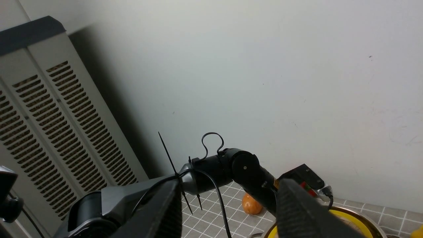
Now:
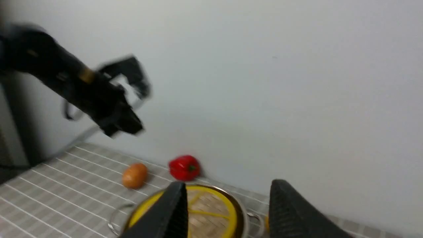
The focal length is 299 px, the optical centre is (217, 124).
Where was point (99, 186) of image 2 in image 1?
[223, 215]
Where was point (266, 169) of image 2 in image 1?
[397, 181]
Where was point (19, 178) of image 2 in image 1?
hidden
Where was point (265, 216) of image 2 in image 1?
[410, 234]
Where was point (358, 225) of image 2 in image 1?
out of view
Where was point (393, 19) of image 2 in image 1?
out of view
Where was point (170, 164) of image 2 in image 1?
hidden
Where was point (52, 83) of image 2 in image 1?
moved
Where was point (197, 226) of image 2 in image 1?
out of view
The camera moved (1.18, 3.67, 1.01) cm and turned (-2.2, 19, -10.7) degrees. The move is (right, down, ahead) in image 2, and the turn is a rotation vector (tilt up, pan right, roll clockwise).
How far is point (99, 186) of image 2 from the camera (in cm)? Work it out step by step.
In image 1: (223, 215)
Lens distortion: small
Without the rotation = (223, 215) rotated by (2.2, -19, 10.7) degrees = (105, 197)
Shift in y = 197 - 186 = 11 px
Pixels from centre = 197 - 124 = 73 px
Depth = (focal length * move down - pixels from centre * move ahead) / shift = (299 * 3.67 - 73 * 1.01) / 11 = (1097.33 - 73.73) / 11 = 1023.6 / 11 = 93.1 cm
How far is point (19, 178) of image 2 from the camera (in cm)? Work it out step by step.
In image 1: hidden, so can't triangulate
Estimated depth: about 99.0 cm
